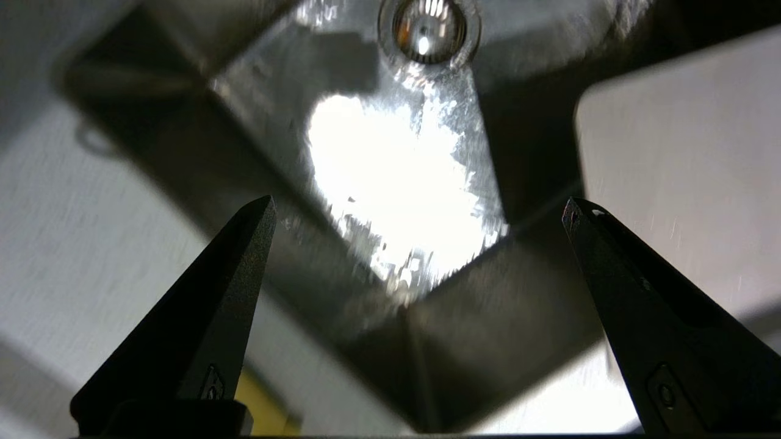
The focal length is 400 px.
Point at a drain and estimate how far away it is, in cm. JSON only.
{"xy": [429, 22], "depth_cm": 43.2}
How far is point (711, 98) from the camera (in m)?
0.275
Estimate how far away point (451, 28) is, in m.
0.438
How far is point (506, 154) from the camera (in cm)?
49.0
